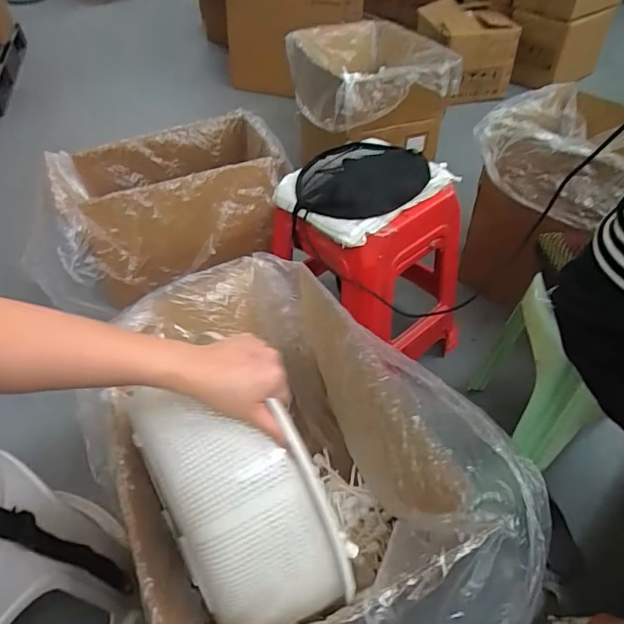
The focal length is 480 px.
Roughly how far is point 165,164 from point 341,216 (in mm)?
556

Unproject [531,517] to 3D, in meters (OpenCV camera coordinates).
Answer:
(0.224, 0.210, 0.494)

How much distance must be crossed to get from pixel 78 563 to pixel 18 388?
1.322ft

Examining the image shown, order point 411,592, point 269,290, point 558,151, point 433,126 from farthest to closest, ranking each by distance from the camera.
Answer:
point 433,126 > point 558,151 > point 269,290 > point 411,592

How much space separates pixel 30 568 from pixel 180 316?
35.6cm

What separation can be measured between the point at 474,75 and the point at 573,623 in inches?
80.62

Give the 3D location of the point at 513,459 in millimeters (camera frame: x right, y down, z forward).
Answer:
(215, 158, 516)

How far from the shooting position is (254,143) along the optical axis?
111.0cm

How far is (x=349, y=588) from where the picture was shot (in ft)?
1.478

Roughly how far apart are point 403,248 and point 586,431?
607 mm

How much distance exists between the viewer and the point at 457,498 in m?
0.493

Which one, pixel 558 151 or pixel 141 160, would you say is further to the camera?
pixel 141 160

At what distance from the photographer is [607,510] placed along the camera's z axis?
39.68 inches

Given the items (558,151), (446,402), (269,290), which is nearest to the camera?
(446,402)

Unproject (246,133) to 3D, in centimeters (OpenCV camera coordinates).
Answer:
(-15.7, -42.4, 115.1)

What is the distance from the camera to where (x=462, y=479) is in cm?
50.5

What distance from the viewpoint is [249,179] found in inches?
40.44

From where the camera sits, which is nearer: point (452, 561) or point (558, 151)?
point (452, 561)

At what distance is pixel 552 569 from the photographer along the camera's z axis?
84.7 cm

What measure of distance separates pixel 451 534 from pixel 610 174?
0.821m

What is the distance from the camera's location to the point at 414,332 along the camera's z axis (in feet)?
3.419

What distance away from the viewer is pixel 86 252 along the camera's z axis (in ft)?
3.218

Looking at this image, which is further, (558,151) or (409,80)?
(409,80)
